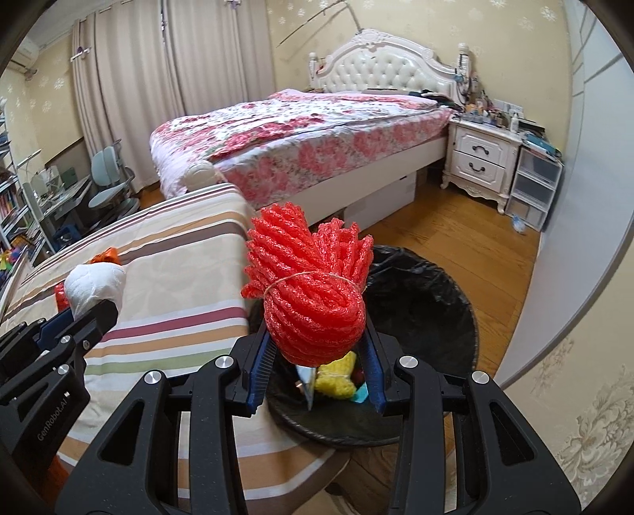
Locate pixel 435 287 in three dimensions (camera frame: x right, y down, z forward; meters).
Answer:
(0.157, 0.041, 0.299)

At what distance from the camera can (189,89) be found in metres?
2.017

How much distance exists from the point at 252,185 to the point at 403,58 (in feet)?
6.438

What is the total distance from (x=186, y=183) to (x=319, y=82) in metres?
2.620

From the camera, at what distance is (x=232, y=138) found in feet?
2.327

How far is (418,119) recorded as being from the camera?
3.671 feet

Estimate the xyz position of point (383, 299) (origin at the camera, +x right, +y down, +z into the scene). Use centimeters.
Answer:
(9.5, 6.3, 34.4)

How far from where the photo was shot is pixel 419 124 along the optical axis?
1133 mm

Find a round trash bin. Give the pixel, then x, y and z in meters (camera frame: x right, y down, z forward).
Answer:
[443,285], at (0.166, 0.039, 0.292)

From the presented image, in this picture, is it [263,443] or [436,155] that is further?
[436,155]

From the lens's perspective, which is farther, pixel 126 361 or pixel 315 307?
pixel 126 361

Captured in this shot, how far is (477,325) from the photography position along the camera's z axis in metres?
0.228

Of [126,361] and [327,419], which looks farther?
[327,419]

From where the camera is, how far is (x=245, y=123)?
0.960 meters

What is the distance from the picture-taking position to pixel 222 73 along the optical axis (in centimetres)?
214.7

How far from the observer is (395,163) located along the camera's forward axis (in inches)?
45.72

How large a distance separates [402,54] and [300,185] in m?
1.842

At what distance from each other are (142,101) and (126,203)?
3.740 feet
